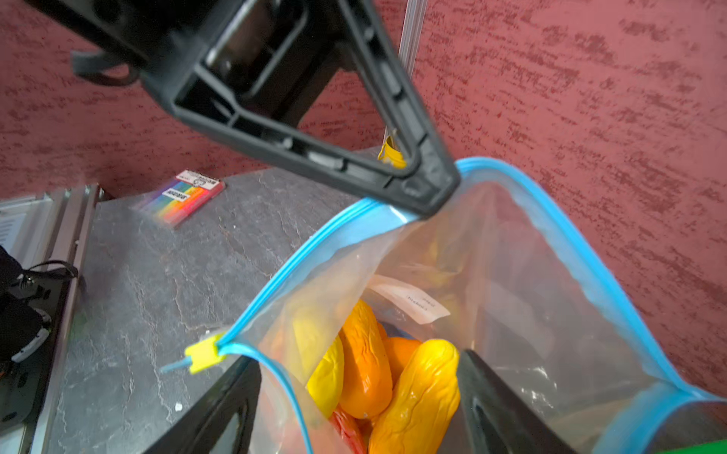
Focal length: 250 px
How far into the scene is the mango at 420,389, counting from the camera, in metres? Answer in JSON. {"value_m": 0.202}
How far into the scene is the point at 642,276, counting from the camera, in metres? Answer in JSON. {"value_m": 0.384}
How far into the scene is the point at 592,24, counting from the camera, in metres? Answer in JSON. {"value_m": 0.360}
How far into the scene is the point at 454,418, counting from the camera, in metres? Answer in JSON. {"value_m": 0.248}
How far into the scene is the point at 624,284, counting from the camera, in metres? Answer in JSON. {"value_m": 0.406}
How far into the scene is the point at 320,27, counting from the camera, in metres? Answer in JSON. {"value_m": 0.078}
